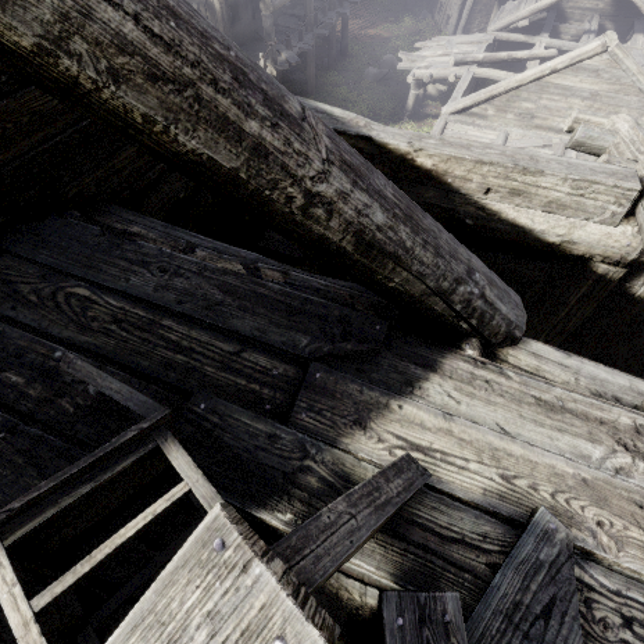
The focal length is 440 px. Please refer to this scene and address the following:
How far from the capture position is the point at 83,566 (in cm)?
126

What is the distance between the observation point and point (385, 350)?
2.43m

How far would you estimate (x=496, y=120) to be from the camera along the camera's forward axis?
632 inches

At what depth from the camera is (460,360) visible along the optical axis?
2.44 meters

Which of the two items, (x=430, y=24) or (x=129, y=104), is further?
(x=430, y=24)

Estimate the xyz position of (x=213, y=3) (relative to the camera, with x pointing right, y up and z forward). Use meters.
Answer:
(-4.32, 12.62, 16.15)

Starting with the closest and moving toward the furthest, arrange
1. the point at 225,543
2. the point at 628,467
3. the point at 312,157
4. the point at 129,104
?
the point at 225,543
the point at 129,104
the point at 312,157
the point at 628,467

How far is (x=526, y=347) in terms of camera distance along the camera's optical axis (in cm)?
273

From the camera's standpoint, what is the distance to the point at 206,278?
8.35 feet

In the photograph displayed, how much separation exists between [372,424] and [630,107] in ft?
55.7

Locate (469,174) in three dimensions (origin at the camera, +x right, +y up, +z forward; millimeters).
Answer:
(1426, 1459, 4320)

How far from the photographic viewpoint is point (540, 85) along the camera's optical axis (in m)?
14.6

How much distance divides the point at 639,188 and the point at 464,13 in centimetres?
3033

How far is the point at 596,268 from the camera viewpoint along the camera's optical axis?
4.58m

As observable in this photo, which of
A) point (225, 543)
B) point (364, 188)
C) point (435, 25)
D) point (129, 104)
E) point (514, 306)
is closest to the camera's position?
point (225, 543)

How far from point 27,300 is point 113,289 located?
466 mm

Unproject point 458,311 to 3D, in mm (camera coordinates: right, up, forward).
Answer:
(694, 67, 2346)

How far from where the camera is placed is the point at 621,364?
5705 mm

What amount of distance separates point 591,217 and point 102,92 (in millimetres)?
4354

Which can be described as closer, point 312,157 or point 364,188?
point 312,157

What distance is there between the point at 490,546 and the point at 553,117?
17.2 m

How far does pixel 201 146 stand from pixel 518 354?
216 centimetres

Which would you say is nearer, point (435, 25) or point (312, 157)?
point (312, 157)
